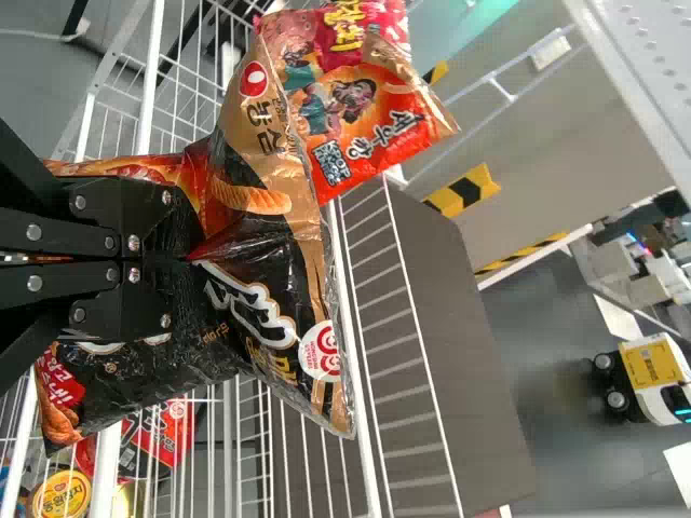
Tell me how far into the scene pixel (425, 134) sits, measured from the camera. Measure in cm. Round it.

Somewhere near 48 centimeters.

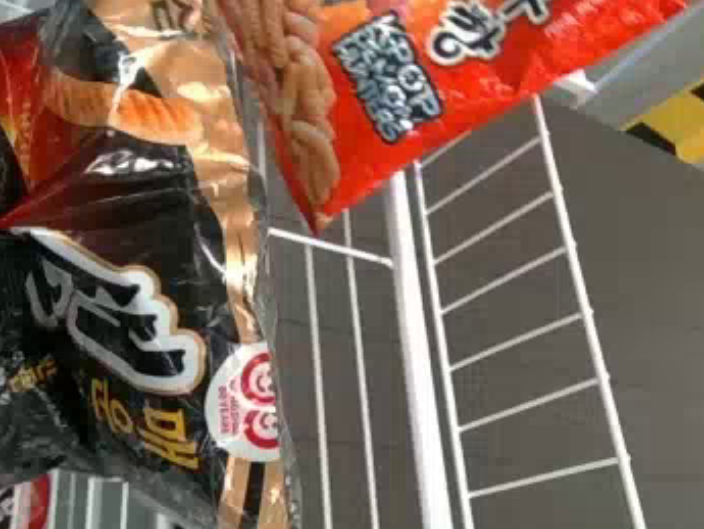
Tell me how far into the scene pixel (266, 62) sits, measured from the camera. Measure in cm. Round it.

Somewhere near 37 centimeters.

